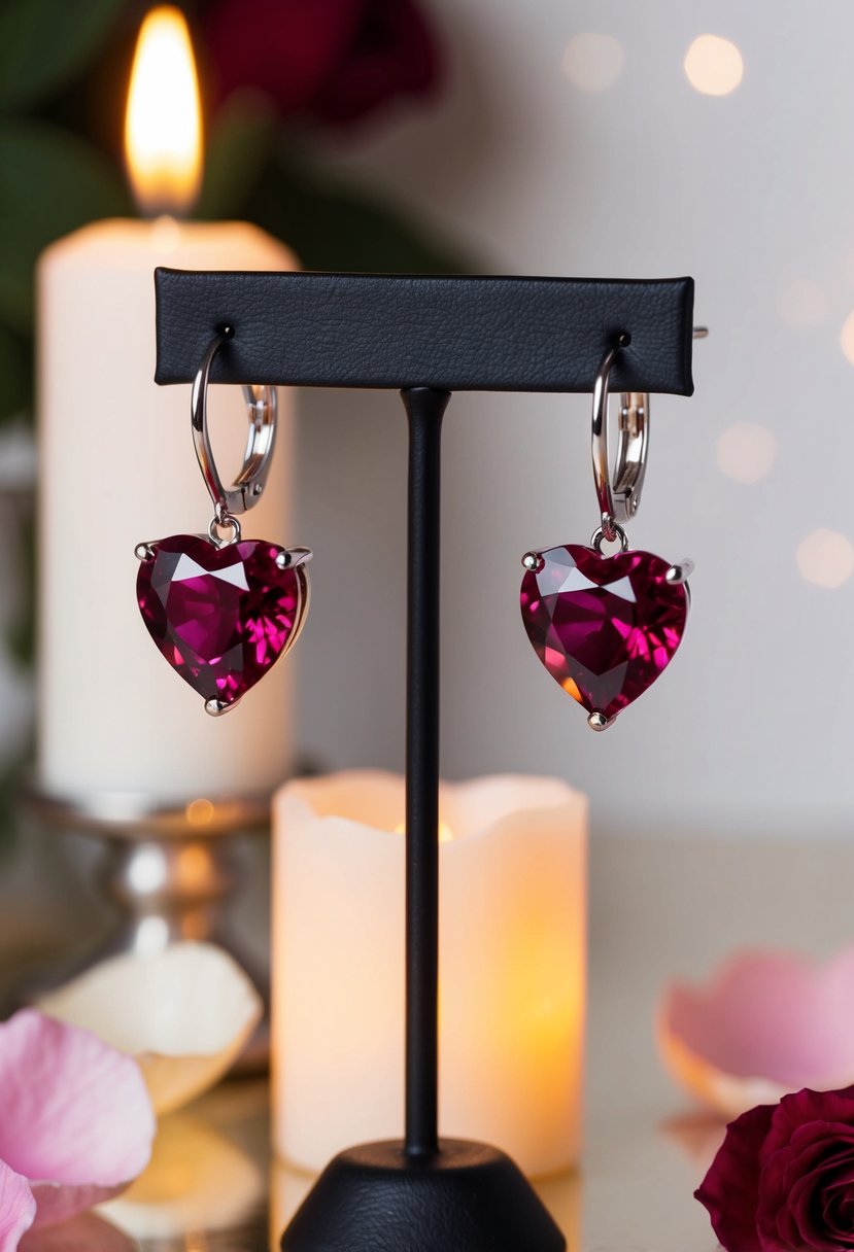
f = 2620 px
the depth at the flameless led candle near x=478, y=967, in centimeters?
28.5
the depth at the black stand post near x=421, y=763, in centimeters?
25.8
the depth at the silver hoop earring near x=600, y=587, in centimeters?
24.5
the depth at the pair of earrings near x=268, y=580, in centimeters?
25.1
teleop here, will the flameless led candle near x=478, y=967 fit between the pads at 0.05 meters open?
yes
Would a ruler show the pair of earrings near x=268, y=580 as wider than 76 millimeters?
no
